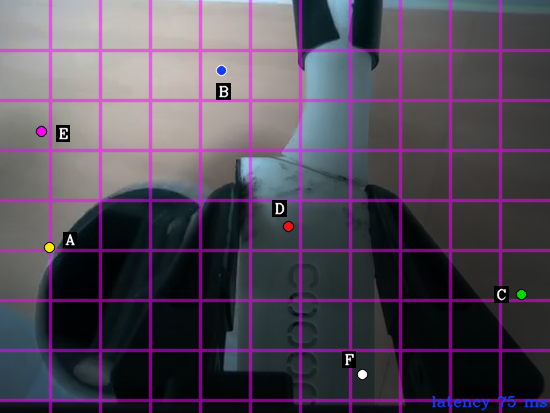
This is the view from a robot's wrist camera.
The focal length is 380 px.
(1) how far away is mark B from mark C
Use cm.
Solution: about 52.3 cm
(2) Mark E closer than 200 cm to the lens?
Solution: yes
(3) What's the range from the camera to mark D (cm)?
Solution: about 11.9 cm
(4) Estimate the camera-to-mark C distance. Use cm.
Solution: about 38.0 cm
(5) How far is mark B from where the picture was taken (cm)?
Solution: about 62.0 cm
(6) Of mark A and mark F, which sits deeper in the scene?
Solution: mark A
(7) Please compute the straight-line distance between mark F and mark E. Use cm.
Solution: about 72.7 cm
